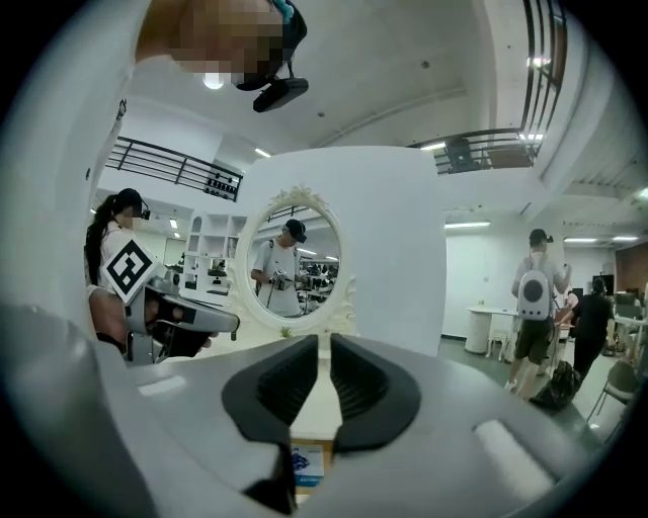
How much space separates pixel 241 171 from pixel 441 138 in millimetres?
5014

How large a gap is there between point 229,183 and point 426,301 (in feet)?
15.124

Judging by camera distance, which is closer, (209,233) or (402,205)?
(402,205)

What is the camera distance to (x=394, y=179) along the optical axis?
2.971 ft

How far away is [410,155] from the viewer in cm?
86.7

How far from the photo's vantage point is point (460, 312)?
2246 mm

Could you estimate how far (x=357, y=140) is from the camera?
402.0 centimetres

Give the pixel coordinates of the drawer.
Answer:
(304, 468)

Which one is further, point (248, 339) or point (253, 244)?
point (253, 244)

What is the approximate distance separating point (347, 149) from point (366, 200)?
643mm

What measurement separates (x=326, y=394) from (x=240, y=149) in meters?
5.349

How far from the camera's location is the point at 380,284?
33.44 inches

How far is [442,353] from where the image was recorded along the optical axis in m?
1.911

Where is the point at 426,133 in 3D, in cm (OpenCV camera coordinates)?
(306.0, -375.6, 327.9)

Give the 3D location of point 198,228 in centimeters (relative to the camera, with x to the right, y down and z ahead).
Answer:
(-188.9, -46.1, 191.0)

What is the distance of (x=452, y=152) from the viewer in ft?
6.128

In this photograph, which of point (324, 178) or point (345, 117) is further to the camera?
point (345, 117)

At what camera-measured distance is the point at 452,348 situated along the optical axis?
1.987m
